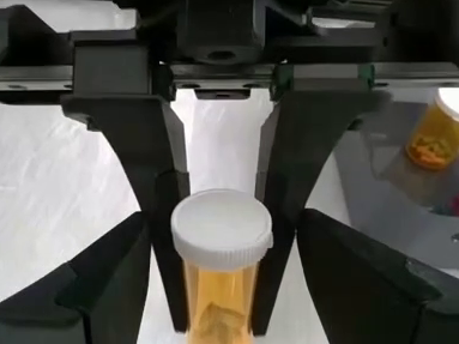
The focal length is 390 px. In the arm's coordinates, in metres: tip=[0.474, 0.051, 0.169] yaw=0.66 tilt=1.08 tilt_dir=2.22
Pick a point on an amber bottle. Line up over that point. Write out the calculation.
Amber bottle: at (221, 281)
Spot straight below the gripper: (233, 231)
Gap right in the picture ≈ -0.004 m
Gap up in the picture ≈ -0.013 m
Picture right, in the arm's axes = (cos(yaw), sin(yaw)) = (cos(0.66), sin(0.66)) = (0.790, 0.613)
Picture up, in the arm's axes = (-sin(yaw), cos(yaw)) = (-0.613, 0.790)
Move = gap right · picture right + gap up · picture up = -0.004 · (0.790, 0.613) + (-0.013) · (-0.613, 0.790) = (0.005, -0.013) m
Target = tip + move = (0.474, 0.051) + (0.005, -0.013) = (0.479, 0.038) m
Distance to move = √(0.005² + (-0.013)²) = 0.014 m
Lined up before moving (within 0.02 m)? 0.014 < 0.02, so yes
